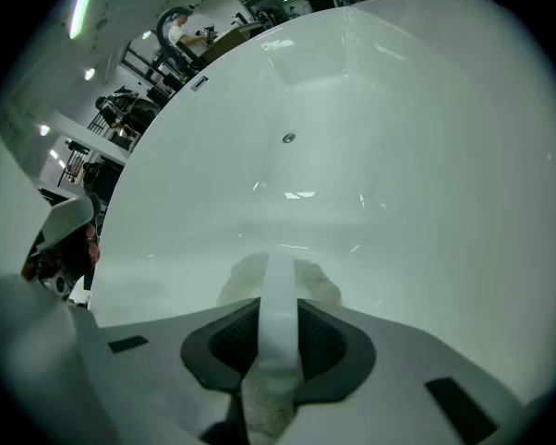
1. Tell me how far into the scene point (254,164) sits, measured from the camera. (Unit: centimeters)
Somewhere near 60.3 centimeters.
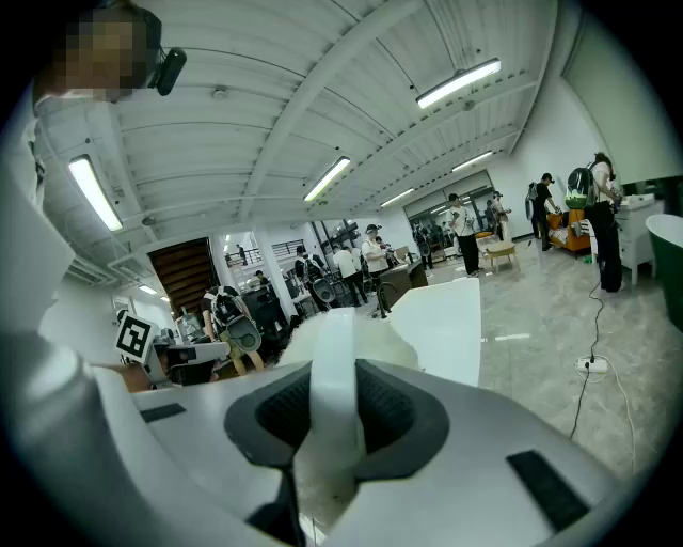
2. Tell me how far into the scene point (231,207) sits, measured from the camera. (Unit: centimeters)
Somewhere near 253.7 centimeters.
